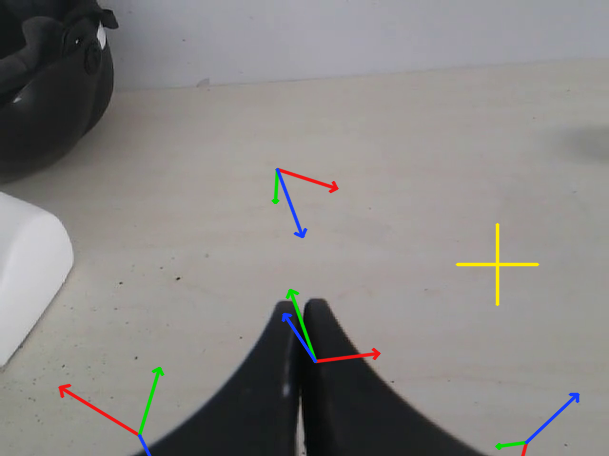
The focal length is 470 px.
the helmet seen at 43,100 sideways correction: left: 23 centimeters
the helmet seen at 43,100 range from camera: 43 centimeters
